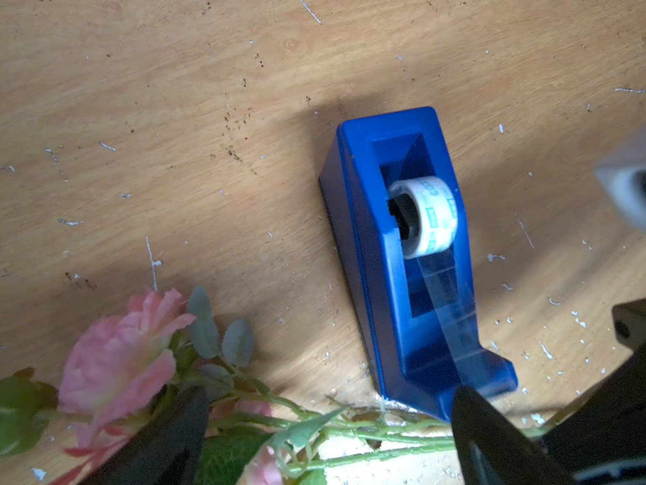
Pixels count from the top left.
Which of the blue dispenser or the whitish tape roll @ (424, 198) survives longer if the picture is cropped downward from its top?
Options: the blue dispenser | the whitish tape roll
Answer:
the blue dispenser
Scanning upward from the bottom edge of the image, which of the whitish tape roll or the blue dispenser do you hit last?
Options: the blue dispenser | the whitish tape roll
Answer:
the whitish tape roll
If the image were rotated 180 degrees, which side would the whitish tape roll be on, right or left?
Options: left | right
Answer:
left
